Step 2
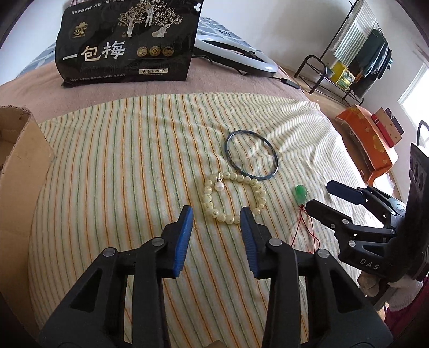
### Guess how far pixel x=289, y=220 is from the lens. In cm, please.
16.2 centimeters.

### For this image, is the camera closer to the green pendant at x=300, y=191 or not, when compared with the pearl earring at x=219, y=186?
No.

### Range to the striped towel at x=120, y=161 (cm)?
14.0 centimeters.

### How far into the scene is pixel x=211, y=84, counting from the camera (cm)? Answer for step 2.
25.8 centimeters.

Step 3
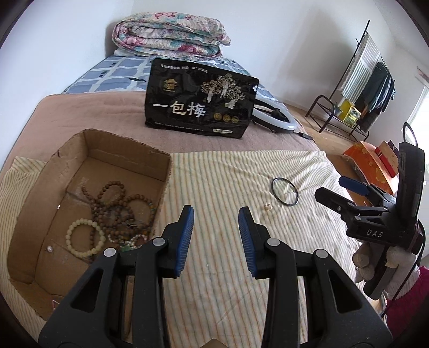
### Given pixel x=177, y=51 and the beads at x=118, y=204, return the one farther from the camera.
Pixel x=177, y=51.

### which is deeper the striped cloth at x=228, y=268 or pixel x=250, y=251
The striped cloth at x=228, y=268.

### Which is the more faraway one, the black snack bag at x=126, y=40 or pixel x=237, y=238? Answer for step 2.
The black snack bag at x=126, y=40.

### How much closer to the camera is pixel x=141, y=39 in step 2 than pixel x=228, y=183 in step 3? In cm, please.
12.6 centimeters.

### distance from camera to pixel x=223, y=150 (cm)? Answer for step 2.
18.4 centimeters.

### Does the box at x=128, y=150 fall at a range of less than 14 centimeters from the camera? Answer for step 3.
No.

